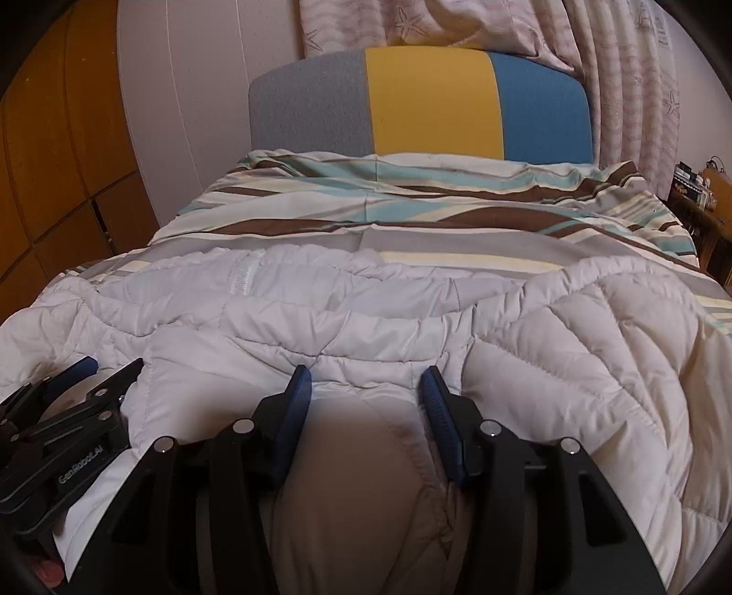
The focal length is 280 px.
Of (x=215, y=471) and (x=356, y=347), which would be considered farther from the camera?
(x=356, y=347)

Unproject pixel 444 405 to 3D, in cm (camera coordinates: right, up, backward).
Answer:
(2.6, -3.2, -8.6)

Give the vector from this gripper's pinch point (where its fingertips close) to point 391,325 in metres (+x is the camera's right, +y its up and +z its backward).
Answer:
(0.011, 0.028, -0.001)

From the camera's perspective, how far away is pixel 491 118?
0.609 metres

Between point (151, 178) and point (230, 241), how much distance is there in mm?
1445

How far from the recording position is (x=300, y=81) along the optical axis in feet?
2.020

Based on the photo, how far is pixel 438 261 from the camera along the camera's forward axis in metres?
0.230

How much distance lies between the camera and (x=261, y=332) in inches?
5.16

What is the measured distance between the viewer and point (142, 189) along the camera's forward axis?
3.651 ft

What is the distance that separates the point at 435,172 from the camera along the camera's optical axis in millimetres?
647

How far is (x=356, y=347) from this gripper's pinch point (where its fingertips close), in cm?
2.0

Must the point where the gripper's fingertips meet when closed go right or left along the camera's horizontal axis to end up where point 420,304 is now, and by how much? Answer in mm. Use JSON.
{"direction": "right", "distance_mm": 28}

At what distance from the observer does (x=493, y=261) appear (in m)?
0.223

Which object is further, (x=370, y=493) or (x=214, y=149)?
(x=214, y=149)

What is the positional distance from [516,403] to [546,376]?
1.9 centimetres

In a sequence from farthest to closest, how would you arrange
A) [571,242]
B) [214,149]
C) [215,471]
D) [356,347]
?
[214,149]
[571,242]
[356,347]
[215,471]

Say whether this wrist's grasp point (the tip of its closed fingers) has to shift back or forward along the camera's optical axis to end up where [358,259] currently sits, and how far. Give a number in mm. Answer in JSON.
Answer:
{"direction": "forward", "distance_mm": 64}

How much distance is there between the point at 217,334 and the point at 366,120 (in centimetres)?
74.8

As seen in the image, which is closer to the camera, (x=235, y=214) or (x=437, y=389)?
(x=437, y=389)

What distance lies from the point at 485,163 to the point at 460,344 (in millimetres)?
727

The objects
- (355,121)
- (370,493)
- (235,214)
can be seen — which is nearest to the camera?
(370,493)

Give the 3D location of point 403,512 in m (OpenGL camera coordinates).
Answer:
(0.012, -0.065, -0.071)

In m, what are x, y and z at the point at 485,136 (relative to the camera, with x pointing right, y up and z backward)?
(0.337, 0.480, -0.638)

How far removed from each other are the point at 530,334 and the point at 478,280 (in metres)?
0.051

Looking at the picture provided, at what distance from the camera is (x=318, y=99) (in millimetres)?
637

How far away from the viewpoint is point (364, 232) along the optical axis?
0.908ft

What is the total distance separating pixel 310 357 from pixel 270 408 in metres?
0.046
